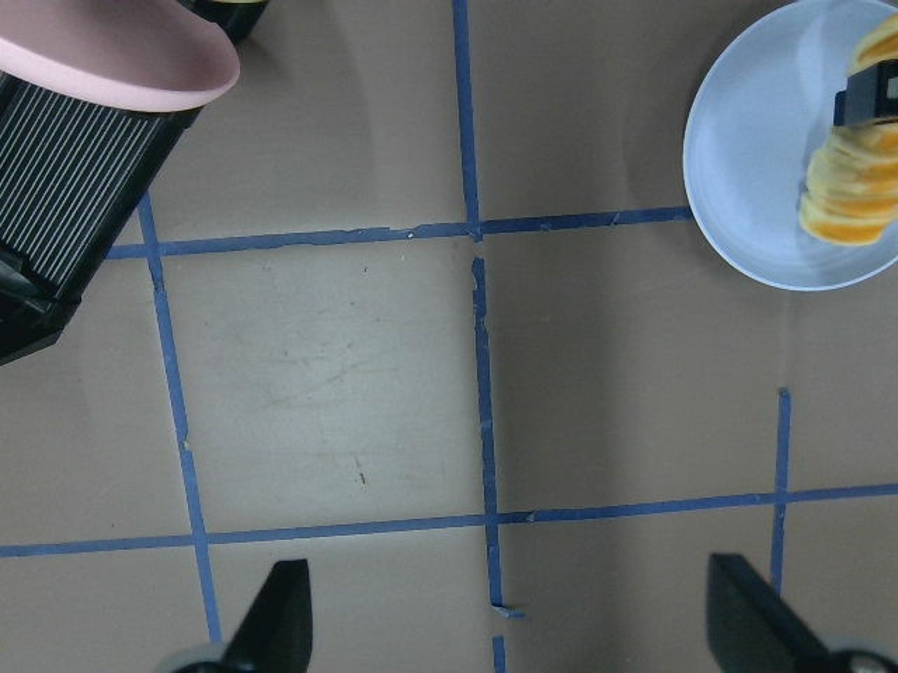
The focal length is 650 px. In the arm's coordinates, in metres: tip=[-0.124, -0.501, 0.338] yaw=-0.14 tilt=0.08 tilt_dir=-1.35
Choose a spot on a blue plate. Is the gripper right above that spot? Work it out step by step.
Blue plate: at (744, 156)
Where the gripper would land: (459, 330)
Error right in the picture ≈ 0.211 m
Error up in the picture ≈ 0.127 m
Picture right, in the arm's axes = (cos(yaw), sin(yaw)) = (cos(-0.14), sin(-0.14)) = (0.990, -0.140)
Picture up, in the arm's axes = (-sin(yaw), cos(yaw)) = (0.140, 0.990)
Move = error right · picture right + error up · picture up = 0.211 · (0.990, -0.140) + 0.127 · (0.140, 0.990) = (0.227, 0.096) m
New position = tip + move = (-0.124, -0.501) + (0.227, 0.096) = (0.103, -0.405) m
Distance to move = √(0.227² + 0.096²) = 0.246 m
Lined up (within 0.02 m)? 0.246 ≥ 0.02, so no
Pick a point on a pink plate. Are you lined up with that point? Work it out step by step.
Pink plate: at (126, 63)
Where the gripper would land: (459, 330)
Error right in the picture ≈ -0.177 m
Error up in the picture ≈ 0.170 m
Picture right, in the arm's axes = (cos(yaw), sin(yaw)) = (cos(-0.14), sin(-0.14)) = (0.990, -0.140)
Picture up, in the arm's axes = (-sin(yaw), cos(yaw)) = (0.140, 0.990)
Move = error right · picture right + error up · picture up = -0.177 · (0.990, -0.140) + 0.170 · (0.140, 0.990) = (-0.151, 0.193) m
New position = tip + move = (-0.124, -0.501) + (-0.151, 0.193) = (-0.275, -0.308) m
Distance to move = √((-0.151)² + 0.193²) = 0.245 m
Lined up (within 0.02 m)? 0.245 ≥ 0.02, so no
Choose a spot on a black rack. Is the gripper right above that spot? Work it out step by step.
Black rack: at (70, 167)
Where the gripper would land: (459, 330)
Error right in the picture ≈ -0.269 m
Error up in the picture ≈ 0.126 m
Picture right, in the arm's axes = (cos(yaw), sin(yaw)) = (cos(-0.14), sin(-0.14)) = (0.990, -0.140)
Picture up, in the arm's axes = (-sin(yaw), cos(yaw)) = (0.140, 0.990)
Move = error right · picture right + error up · picture up = -0.269 · (0.990, -0.140) + 0.126 · (0.140, 0.990) = (-0.249, 0.162) m
New position = tip + move = (-0.124, -0.501) + (-0.249, 0.162) = (-0.373, -0.339) m
Distance to move = √((-0.249)² + 0.162²) = 0.297 m
Lined up (within 0.02 m)? 0.297 ≥ 0.02, so no
